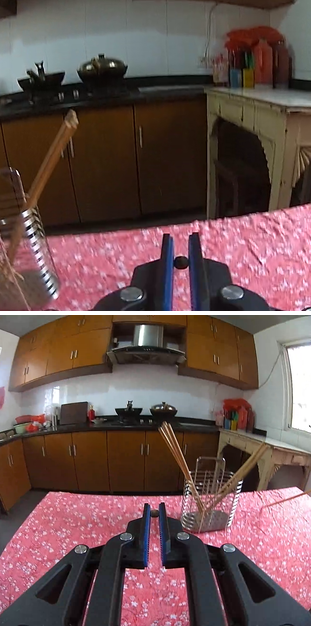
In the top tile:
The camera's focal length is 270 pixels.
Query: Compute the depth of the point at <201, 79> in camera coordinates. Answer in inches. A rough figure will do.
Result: Maybe 74 inches.
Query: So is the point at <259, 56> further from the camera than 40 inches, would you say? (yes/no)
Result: Yes.
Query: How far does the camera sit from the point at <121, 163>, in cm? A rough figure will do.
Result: Around 143 centimeters.
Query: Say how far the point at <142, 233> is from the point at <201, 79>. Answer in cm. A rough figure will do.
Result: Around 165 centimeters.
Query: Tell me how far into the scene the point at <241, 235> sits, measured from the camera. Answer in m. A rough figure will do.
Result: Close to 0.40 meters.
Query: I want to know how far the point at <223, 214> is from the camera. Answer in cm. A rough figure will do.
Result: Somewhere near 139 centimeters.
